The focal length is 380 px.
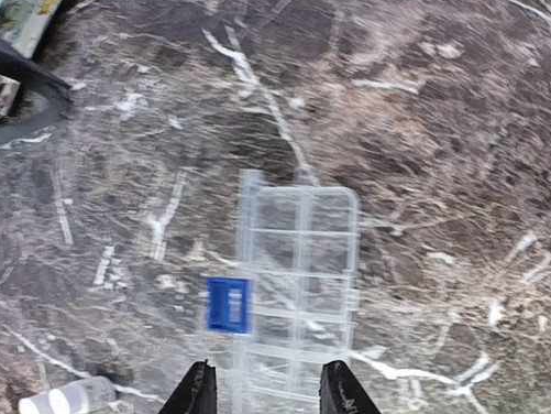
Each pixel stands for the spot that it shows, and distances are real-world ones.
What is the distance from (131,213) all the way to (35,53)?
1.013 ft

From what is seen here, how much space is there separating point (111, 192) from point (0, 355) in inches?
11.30

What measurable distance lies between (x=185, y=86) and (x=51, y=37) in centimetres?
26.7

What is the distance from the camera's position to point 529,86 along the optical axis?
0.623ft

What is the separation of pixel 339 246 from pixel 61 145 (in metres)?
0.30

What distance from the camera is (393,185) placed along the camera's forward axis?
0.717 ft

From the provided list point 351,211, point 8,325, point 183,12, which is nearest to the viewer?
point 351,211

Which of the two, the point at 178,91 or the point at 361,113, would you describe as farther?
the point at 178,91

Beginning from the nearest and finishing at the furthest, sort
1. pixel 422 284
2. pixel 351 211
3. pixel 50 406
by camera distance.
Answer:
pixel 422 284, pixel 351 211, pixel 50 406

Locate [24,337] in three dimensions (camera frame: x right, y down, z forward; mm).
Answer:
(-276, 149, 338)

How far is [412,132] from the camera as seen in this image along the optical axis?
0.22 meters

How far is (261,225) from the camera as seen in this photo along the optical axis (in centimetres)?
24.8

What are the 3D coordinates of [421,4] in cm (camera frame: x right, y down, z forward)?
(10.3, -13.8, 22.2)

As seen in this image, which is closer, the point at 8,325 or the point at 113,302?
the point at 113,302

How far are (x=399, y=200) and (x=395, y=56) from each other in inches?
3.75

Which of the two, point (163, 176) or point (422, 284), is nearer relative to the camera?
point (422, 284)

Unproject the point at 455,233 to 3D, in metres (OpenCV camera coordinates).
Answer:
(0.104, 0.016, 0.201)

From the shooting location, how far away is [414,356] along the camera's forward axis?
0.20 metres

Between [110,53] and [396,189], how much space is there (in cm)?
30.3

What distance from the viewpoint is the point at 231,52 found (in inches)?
10.83

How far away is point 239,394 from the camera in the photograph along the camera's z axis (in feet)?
0.78

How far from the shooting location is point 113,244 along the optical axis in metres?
0.30

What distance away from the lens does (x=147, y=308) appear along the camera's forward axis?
27.5cm
